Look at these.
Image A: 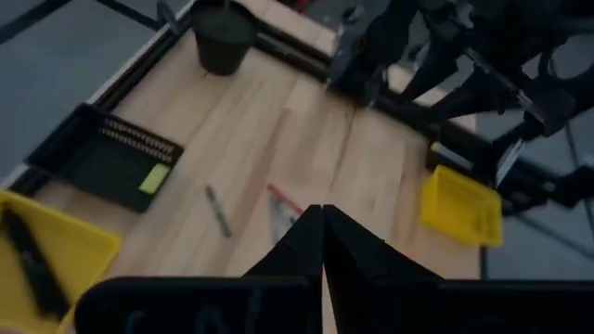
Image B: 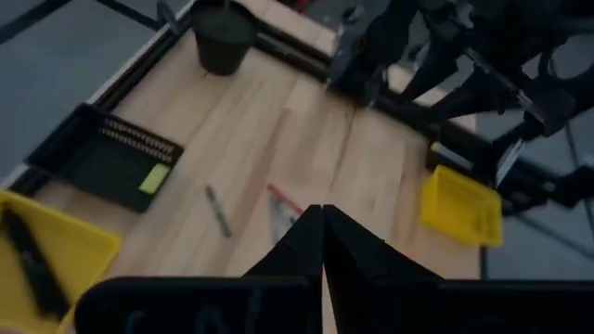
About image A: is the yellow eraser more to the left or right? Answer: Left
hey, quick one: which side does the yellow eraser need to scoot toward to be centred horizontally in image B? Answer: Right
